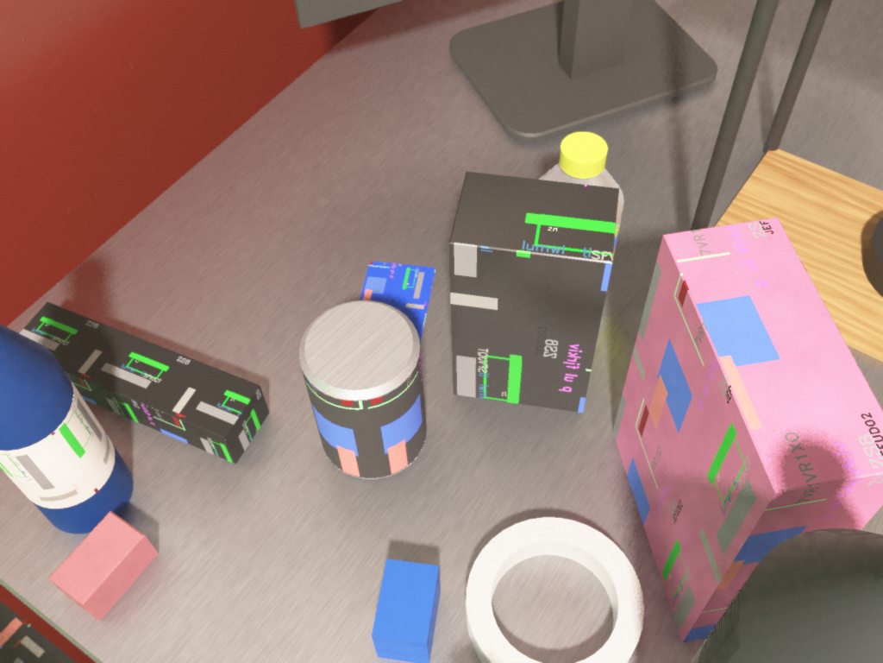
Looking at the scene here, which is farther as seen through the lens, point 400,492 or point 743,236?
point 400,492

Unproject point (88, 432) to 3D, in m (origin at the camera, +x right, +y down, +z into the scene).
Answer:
(-0.213, 0.061, 0.542)

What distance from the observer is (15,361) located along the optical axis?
47.5cm

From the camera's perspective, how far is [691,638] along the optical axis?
21.22 inches

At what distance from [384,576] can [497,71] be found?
1.681 feet

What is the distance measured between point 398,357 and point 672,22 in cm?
53.7

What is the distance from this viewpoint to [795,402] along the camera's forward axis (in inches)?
15.83

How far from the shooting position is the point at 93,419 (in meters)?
0.554

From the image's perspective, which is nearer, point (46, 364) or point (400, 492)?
point (46, 364)

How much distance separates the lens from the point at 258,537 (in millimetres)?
591

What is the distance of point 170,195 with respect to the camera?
778 millimetres

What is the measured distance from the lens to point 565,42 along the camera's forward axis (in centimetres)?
82.5

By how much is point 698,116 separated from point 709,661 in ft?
1.905

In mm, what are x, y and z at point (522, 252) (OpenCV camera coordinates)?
(47, -45, 513)

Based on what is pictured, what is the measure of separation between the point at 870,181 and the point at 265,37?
25.13 inches

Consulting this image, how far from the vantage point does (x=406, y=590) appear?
525mm
